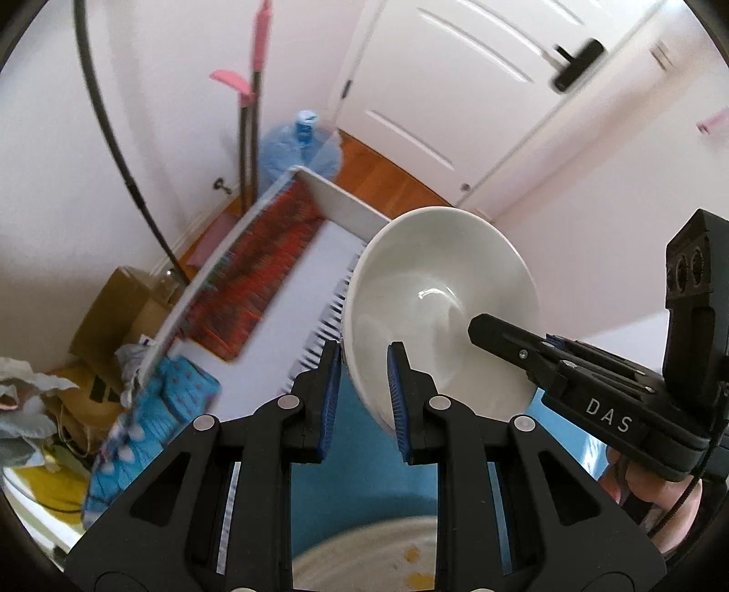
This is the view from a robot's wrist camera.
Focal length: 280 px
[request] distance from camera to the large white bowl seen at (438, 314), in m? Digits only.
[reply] 0.167
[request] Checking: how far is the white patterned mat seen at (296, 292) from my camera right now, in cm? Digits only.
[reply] 20.2
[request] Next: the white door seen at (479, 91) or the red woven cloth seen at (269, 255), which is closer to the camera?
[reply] red woven cloth
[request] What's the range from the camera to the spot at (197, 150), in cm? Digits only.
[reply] 66.9
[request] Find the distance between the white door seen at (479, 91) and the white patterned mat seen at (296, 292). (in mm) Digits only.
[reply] 1164
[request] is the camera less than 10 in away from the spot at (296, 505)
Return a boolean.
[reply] true
